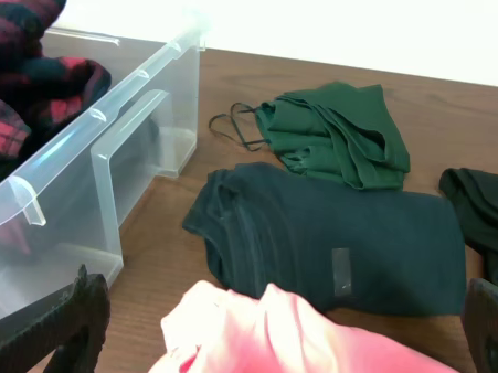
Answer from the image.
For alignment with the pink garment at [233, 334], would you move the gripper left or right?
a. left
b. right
a
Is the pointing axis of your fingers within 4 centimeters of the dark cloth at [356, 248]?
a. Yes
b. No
b
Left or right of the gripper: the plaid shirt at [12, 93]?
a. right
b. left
b
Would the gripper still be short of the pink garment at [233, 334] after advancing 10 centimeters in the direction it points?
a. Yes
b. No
b
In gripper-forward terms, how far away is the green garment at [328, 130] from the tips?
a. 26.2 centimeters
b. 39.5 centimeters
a
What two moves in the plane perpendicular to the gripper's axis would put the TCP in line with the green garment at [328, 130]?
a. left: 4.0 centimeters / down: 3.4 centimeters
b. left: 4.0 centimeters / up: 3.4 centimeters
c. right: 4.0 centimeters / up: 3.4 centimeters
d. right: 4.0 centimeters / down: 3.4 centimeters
d
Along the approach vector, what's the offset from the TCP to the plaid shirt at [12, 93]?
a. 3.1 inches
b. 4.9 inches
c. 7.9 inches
c
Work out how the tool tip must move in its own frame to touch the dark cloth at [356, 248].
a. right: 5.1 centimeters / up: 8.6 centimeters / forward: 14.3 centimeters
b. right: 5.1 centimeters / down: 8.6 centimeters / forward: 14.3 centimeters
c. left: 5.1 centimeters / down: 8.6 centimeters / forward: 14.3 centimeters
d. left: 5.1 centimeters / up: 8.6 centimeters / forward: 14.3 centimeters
b
